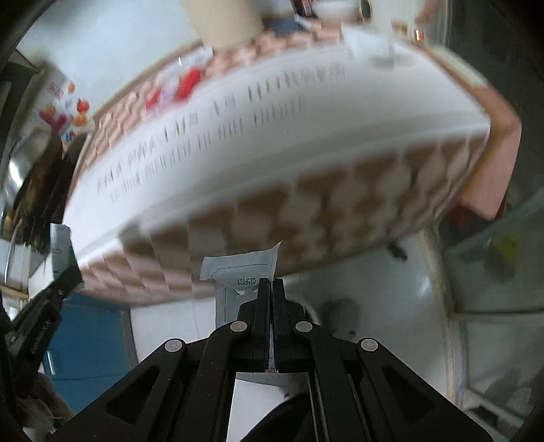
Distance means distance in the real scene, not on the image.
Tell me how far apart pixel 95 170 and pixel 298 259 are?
42.2cm

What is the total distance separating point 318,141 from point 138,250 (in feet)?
0.758

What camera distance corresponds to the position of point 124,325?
1.011 m

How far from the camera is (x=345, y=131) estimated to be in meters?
0.160

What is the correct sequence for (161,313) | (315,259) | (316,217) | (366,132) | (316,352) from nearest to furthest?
1. (316,352)
2. (366,132)
3. (316,217)
4. (315,259)
5. (161,313)

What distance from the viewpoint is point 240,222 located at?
0.210 meters

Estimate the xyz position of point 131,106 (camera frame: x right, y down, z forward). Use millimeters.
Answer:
(-329, -290, 344)

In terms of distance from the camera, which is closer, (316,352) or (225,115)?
(316,352)

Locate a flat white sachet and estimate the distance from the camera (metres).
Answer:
[237, 272], 0.135 metres

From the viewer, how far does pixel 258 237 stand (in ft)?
0.807

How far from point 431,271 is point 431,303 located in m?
0.145

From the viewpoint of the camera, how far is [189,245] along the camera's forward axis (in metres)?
0.232

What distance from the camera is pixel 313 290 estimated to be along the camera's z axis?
84.9 centimetres

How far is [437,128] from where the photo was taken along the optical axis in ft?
0.450

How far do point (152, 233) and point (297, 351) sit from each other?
188mm

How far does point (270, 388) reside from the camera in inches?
29.45

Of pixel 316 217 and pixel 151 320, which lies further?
pixel 151 320

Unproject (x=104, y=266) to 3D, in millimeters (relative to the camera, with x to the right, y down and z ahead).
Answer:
(-251, 55, 238)
